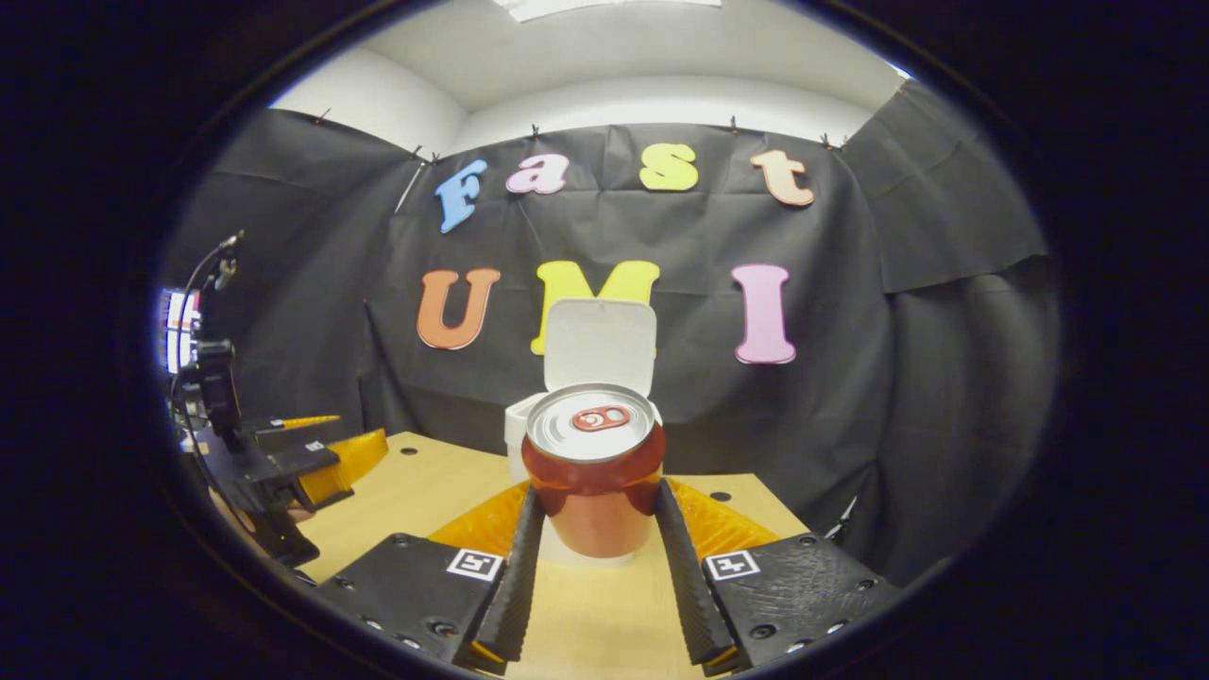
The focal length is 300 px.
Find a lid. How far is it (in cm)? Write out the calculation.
Pixel: (598, 329)
Opposite edges: (546, 342), (654, 349)
Apparent span = sqrt((654 - 546)^2 + (349 - 342)^2) = 108 px
Real span: about 19.0 cm
Distance = focal length * real span / apparent span = 300 * 19.0 / 108 = 52.8 cm
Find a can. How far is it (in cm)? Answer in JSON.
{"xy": [593, 442], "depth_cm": 10.4}
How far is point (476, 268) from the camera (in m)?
0.905
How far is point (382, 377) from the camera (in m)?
0.909
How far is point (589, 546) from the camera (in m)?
0.118
